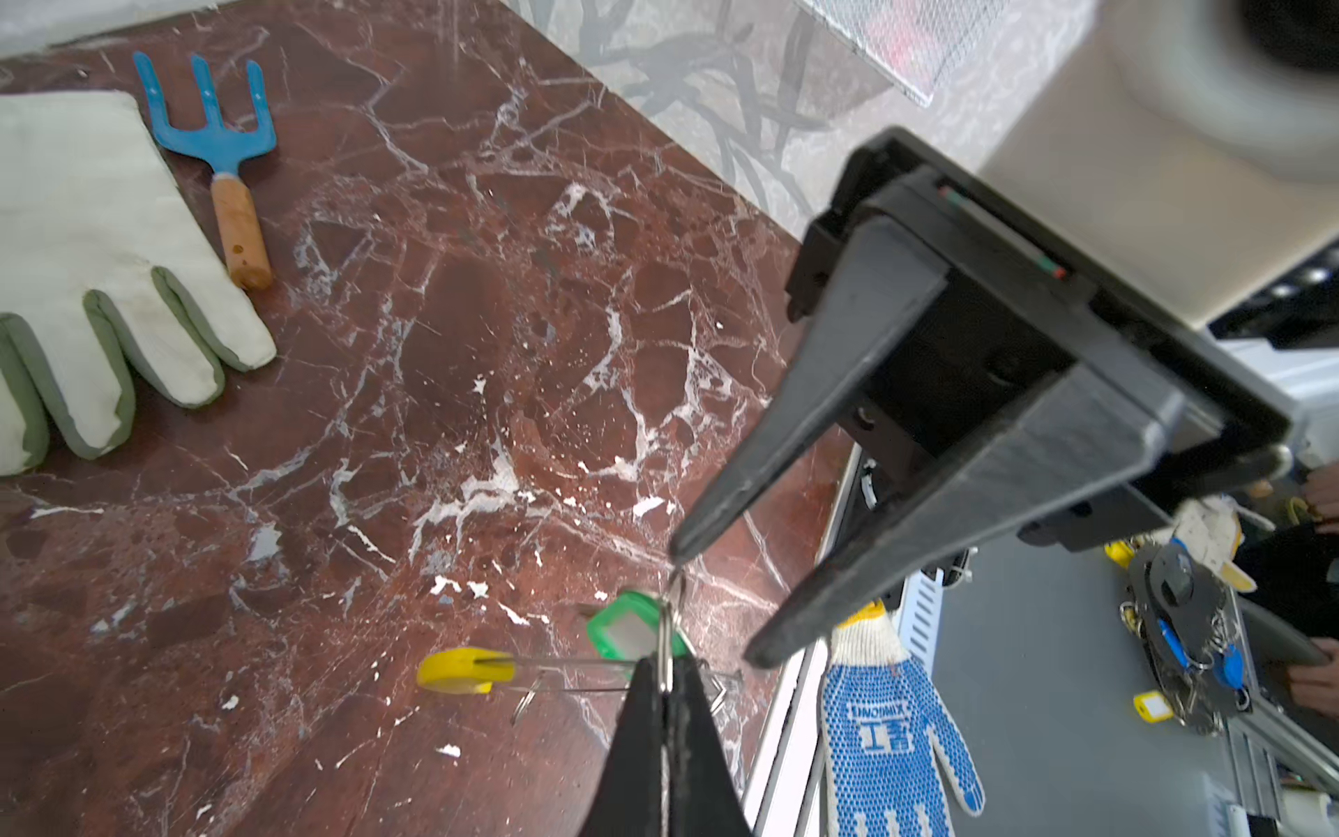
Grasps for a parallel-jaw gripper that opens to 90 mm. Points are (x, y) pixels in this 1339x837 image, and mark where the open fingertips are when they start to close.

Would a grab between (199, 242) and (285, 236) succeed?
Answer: Yes

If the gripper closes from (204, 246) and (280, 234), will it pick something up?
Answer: Yes

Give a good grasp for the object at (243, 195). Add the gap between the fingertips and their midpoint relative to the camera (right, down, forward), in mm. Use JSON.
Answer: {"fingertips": [[200, 229], [278, 227]], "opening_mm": 43, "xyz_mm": [-303, -125, 334]}

